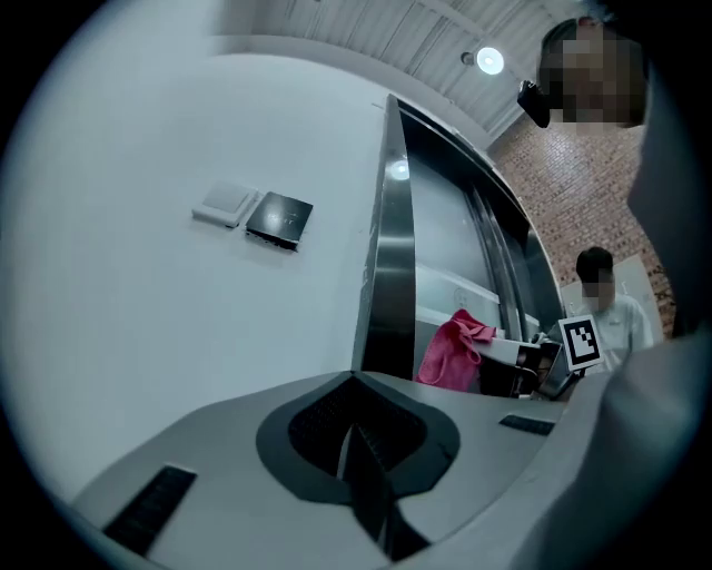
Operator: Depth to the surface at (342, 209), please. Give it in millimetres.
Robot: About 315 mm from the camera.
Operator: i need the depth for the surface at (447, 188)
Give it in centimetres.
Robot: Looks like 104 cm.
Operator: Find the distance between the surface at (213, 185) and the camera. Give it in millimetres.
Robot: About 226 mm.
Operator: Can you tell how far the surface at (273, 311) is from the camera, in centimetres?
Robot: That's 21 cm.
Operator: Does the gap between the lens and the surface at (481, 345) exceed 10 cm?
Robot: yes
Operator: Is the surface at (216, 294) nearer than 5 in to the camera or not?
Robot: no
